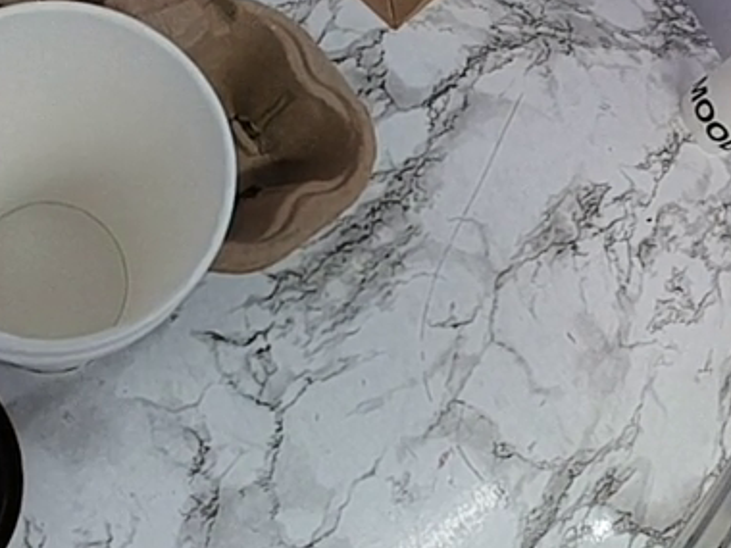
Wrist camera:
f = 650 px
Prompt: What depth does the camera see point column 114, row 204 at, in cm? Number only.
Response: 23

Prompt: Give me the range from the camera to point column 0, row 229. Measure in cm. Number only.
Response: 24

Prompt: how far apart point column 0, row 229 and point column 149, row 404
Measure in cm. Number only.
Response: 9

Prompt: Need depth of point column 683, row 162 from the camera. Measure in cm. Number only.
Response: 47

Prompt: In this picture, how far from the camera is point column 149, row 404, in cm? Number only.
Response: 25

